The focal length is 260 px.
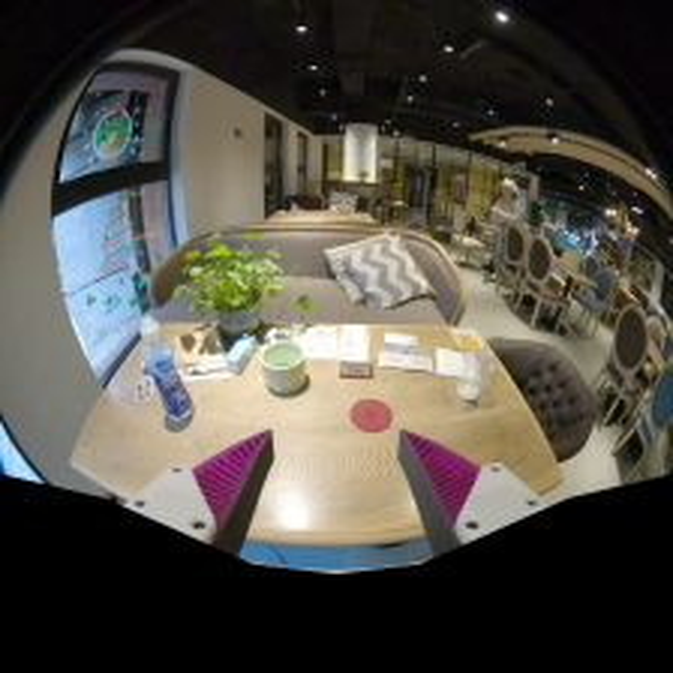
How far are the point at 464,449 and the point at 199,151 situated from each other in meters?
2.487

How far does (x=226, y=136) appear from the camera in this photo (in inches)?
73.48

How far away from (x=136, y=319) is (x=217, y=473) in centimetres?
176.4

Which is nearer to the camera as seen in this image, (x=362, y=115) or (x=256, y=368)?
(x=256, y=368)

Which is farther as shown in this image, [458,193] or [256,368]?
[458,193]

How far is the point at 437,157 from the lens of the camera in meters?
4.896

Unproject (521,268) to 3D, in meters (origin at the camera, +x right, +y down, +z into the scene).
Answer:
(2.121, -0.767, 2.419)

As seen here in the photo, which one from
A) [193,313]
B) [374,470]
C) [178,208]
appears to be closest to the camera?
[374,470]

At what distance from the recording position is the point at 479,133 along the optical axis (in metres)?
3.669

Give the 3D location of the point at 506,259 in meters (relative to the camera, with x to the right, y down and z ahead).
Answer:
(2.089, -0.934, 2.674)

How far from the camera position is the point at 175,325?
0.803 metres

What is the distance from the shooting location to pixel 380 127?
14.255 ft

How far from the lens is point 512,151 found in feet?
12.842

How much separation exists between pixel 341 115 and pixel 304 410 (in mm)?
5582

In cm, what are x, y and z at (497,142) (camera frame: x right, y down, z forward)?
(353.7, -427.7, 369.5)

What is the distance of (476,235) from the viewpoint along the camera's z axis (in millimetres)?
4740

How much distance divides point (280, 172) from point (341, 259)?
355.7 centimetres

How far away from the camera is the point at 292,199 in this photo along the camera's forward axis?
3.633 meters

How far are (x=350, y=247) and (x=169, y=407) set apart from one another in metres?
1.363

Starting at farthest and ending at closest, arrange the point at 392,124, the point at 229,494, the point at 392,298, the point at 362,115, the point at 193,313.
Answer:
the point at 392,124 > the point at 362,115 > the point at 392,298 > the point at 193,313 > the point at 229,494

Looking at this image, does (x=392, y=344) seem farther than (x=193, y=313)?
No

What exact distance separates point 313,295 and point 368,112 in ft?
15.819

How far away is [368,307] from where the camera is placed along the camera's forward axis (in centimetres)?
138.3
